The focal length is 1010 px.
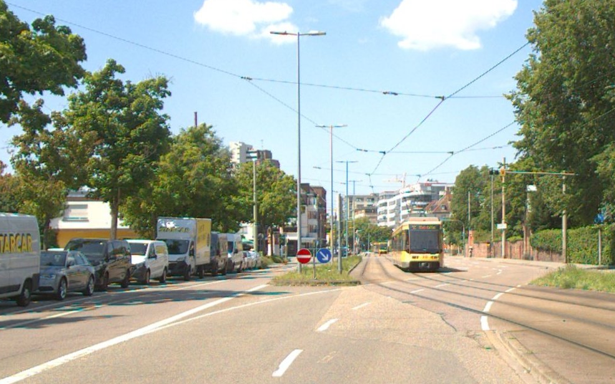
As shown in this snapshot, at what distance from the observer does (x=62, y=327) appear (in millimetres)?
20204

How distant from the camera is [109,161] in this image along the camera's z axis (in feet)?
163

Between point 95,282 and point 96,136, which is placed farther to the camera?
point 96,136

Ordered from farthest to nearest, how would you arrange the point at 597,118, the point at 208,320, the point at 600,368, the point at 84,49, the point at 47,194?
the point at 597,118, the point at 47,194, the point at 84,49, the point at 208,320, the point at 600,368

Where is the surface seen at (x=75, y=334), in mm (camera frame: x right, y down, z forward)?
(-4104, 2432, 18383)

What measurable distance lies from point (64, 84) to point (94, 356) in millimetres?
14955

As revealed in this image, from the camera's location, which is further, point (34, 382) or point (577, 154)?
point (577, 154)

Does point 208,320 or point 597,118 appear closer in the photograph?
point 208,320

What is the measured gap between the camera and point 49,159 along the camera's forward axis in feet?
134

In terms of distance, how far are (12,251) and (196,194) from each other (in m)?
41.3

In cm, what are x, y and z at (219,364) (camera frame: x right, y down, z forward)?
(-114, 212, 1314)

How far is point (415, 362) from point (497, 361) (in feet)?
3.56

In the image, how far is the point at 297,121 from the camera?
43.4m

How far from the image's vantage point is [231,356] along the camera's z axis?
13982mm

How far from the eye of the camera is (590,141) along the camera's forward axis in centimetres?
5501

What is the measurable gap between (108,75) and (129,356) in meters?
37.9

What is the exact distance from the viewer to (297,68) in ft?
143

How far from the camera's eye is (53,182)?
39.1 m

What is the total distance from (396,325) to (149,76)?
3535 cm

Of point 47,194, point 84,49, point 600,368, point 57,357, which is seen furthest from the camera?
point 47,194

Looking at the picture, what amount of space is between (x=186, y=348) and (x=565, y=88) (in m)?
42.3

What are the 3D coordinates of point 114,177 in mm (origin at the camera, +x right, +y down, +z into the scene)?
(-9019, -638, 48676)

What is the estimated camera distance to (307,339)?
53.7 ft
